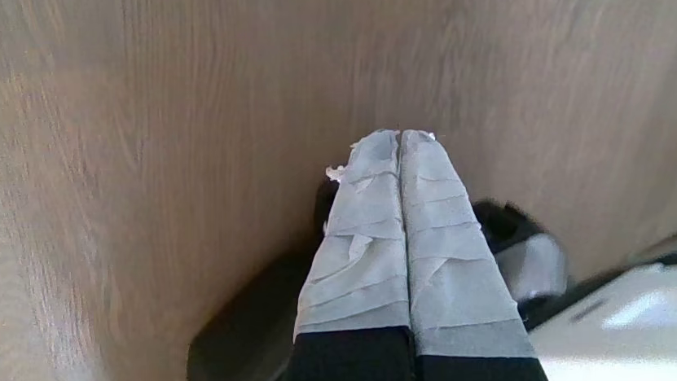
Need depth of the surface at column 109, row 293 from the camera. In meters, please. About 0.610 m from the camera.
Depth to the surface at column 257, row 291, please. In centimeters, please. 69.8 cm or so.
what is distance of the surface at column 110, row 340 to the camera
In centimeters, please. The surface at column 110, row 340 sits about 63.5 cm away.
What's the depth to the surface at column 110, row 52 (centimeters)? The depth is 50.4 cm.
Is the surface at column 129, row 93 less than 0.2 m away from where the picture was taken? no
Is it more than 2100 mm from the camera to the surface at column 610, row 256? no
